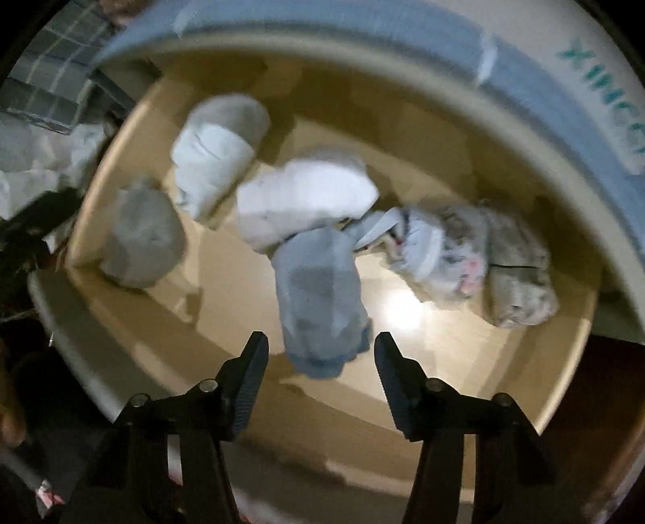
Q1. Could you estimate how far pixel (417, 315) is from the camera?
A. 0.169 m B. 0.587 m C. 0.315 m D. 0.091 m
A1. A

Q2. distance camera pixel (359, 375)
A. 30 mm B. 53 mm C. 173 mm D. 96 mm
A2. C

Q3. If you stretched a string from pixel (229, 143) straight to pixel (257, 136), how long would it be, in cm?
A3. 2.2 cm

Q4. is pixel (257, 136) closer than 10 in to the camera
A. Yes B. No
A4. A

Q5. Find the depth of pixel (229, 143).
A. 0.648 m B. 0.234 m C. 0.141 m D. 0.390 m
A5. C

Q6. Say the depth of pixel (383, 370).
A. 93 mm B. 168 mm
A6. A

